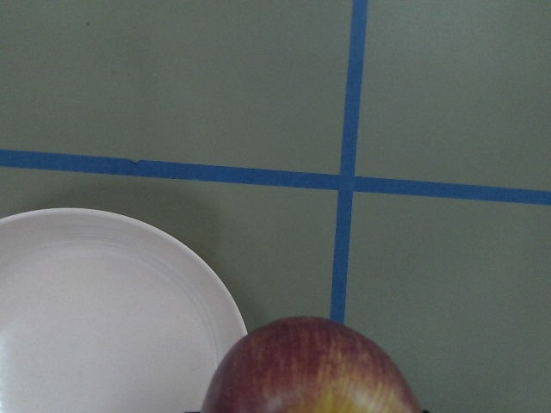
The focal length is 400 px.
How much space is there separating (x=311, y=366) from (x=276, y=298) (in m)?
0.116

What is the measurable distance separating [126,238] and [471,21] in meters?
0.261

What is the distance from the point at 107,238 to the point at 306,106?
0.473 ft

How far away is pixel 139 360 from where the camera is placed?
0.796ft

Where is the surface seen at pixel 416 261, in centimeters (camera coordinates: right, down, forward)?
(9.5, 3.6, 27.0)

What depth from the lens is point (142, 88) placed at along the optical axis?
23.9 cm

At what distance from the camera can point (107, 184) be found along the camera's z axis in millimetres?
240

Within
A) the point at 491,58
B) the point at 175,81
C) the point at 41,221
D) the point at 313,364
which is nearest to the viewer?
the point at 313,364

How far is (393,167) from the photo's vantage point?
0.864 ft

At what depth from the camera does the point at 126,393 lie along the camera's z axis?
9.54 inches

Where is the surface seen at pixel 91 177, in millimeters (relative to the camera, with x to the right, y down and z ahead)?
(-110, -18, 238)

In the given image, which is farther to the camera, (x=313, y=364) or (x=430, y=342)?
(x=430, y=342)

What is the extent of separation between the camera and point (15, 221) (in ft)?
0.685

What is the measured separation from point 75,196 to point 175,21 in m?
0.121

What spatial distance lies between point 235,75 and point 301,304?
0.151 m

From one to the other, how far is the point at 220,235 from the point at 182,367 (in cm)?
8.5

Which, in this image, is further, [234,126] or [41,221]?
[234,126]

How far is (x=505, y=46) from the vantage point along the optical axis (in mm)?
270

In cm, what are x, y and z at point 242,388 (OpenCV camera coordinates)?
(-1.2, 6.4, 14.1)

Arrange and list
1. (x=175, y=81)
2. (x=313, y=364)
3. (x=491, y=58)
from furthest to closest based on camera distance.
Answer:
(x=491, y=58)
(x=175, y=81)
(x=313, y=364)

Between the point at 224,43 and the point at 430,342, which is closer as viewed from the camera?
the point at 224,43

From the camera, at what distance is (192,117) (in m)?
0.244

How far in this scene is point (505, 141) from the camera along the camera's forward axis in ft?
0.898
